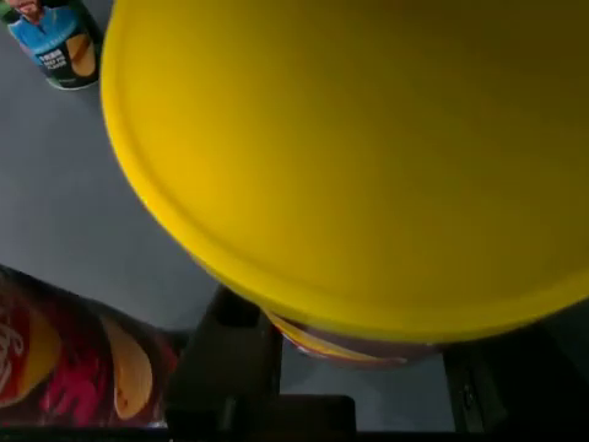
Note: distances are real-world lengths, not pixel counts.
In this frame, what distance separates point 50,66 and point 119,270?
18.9cm

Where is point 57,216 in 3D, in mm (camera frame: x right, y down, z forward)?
(-185, -3, 334)

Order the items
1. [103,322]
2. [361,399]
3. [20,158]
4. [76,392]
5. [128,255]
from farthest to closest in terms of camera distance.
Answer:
1. [20,158]
2. [128,255]
3. [361,399]
4. [103,322]
5. [76,392]

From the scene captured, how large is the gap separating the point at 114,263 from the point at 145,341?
0.121 m

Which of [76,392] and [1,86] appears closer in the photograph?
[76,392]

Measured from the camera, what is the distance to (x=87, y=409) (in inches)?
6.12

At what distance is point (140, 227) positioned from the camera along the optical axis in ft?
1.051

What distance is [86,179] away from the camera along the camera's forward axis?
349mm

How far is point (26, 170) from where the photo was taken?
1.182ft

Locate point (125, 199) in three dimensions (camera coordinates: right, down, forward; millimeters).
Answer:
(-133, -17, 335)

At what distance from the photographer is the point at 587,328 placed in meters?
0.250

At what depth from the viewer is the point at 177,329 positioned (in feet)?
0.913

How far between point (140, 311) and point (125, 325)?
0.094 m

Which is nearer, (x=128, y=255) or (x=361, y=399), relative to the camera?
(x=361, y=399)

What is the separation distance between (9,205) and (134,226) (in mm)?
109

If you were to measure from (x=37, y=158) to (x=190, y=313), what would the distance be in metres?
0.206

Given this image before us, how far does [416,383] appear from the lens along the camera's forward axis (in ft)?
0.802

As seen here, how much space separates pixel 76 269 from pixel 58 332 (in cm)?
17.7

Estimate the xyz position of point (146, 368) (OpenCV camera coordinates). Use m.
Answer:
(-0.069, 0.069, 0.197)

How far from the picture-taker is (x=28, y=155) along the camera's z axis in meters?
0.369

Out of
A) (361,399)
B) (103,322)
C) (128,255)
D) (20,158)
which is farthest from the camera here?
(20,158)

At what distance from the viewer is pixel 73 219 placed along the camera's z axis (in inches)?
13.03

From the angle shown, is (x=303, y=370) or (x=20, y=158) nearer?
(x=303, y=370)
